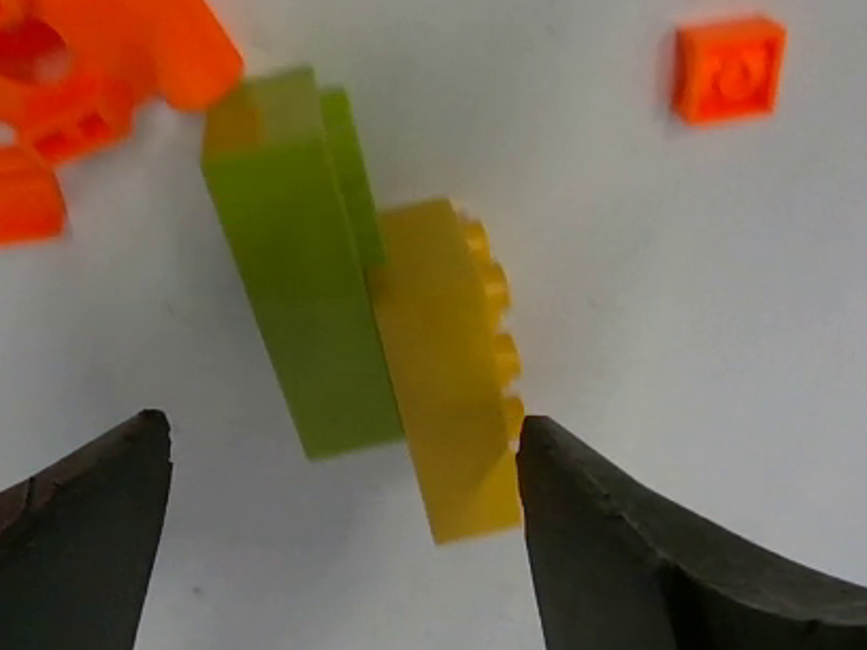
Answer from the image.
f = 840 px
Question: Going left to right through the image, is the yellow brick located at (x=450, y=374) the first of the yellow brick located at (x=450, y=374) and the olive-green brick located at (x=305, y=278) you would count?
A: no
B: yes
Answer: A: no

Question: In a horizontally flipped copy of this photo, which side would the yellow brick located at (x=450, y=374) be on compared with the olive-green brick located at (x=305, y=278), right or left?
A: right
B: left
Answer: B: left

